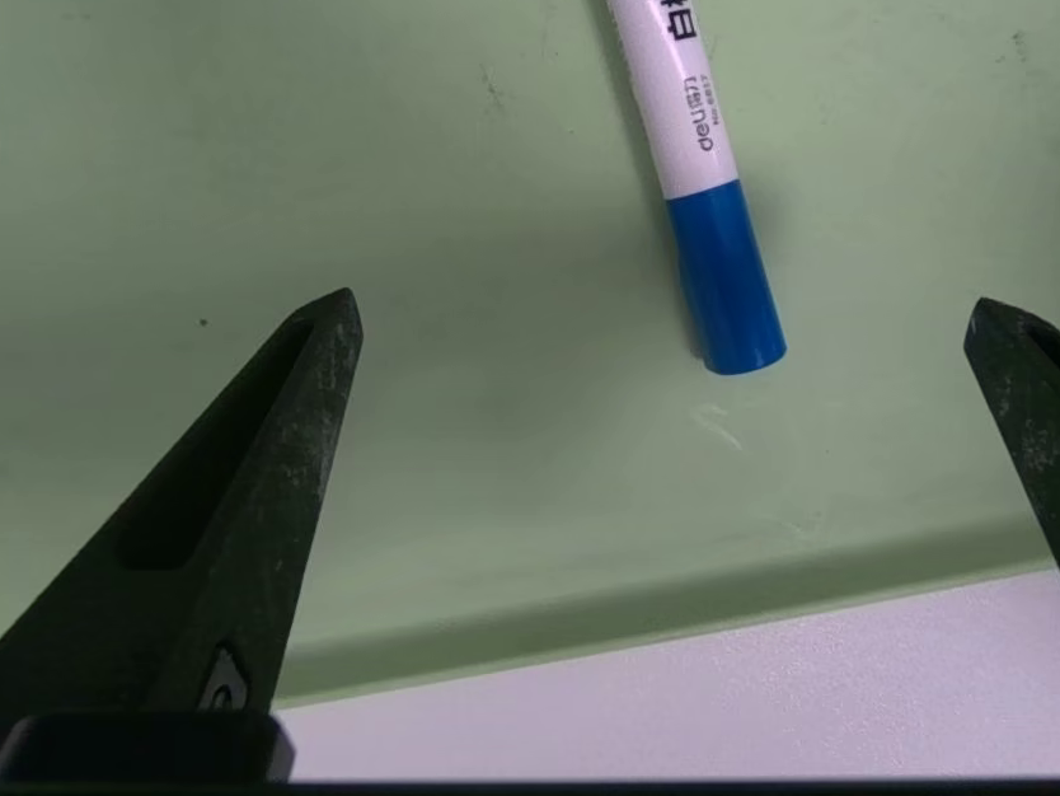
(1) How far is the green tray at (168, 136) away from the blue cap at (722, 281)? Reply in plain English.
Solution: I get 4.7 in.
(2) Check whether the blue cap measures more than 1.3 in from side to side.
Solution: nope
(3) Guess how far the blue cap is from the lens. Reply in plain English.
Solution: I'd estimate 6.5 in.
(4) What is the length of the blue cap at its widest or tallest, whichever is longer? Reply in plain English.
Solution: Roughly 1.5 in at its longest.
